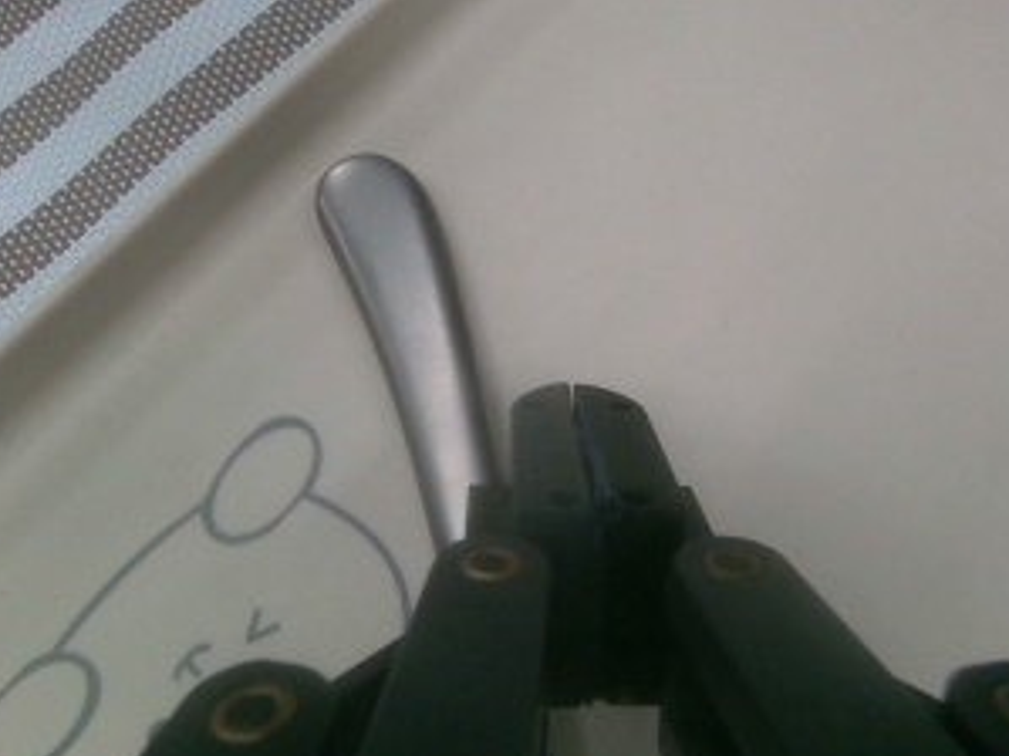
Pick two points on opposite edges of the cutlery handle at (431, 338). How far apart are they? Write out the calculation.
Actual size ≈ 1.5 cm
Endpoints: (379, 357), (465, 326)
Size in pixels = sqrt((465 - 379)^2 + (357 - 326)^2) = 91 px
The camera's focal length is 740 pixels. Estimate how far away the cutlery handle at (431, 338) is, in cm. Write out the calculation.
Distance = focal length * actual size / size in pixels = 740 * 1.5 / 91 = 12.2 cm
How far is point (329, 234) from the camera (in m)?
0.125
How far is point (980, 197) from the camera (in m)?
0.127
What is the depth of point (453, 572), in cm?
6.5
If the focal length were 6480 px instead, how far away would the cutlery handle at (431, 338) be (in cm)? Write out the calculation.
Distance = focal length * actual size / size in pixels = 6480 * 1.5 / 91 = 106.8 cm
